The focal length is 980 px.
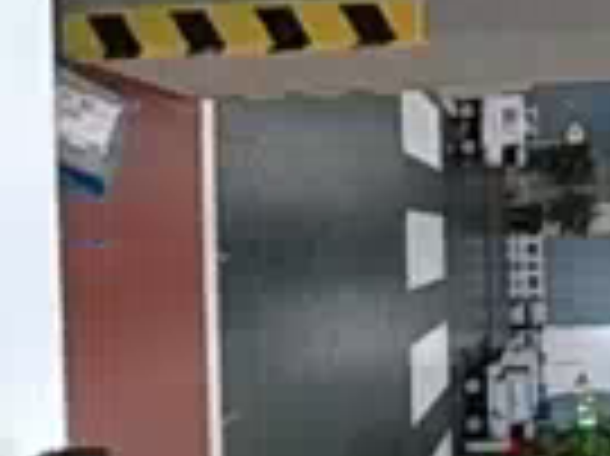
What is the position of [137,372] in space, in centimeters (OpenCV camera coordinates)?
(-41.5, 37.3, 268.5)

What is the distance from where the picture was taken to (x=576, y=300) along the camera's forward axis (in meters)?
9.120

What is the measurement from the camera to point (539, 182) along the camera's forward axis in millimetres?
9178

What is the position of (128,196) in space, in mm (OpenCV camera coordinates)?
(-435, -84, 2650)

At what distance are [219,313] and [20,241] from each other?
8.919 feet

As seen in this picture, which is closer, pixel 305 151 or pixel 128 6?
pixel 128 6

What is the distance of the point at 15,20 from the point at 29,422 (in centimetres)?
21.3

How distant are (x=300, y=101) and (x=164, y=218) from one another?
1.533 m

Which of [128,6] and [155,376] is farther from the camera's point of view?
[155,376]

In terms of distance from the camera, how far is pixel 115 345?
2559 mm

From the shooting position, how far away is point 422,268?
23.977 feet

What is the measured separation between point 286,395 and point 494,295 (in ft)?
18.691

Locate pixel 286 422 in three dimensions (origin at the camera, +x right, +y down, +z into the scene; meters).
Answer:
(-0.053, 0.755, 3.922)

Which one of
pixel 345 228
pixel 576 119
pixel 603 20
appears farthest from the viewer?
pixel 576 119

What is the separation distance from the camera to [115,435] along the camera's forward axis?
2.543 meters

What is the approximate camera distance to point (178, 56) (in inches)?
89.45

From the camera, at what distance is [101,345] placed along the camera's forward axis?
2491 mm

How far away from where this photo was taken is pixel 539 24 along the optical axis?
1987 mm

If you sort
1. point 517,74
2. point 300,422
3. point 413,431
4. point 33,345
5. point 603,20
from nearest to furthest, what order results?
1. point 33,345
2. point 603,20
3. point 517,74
4. point 300,422
5. point 413,431

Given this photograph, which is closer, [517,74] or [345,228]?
[517,74]

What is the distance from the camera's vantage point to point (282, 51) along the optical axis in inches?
86.31

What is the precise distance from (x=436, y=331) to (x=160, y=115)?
512.0 cm

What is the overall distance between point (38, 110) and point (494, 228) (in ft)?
29.474
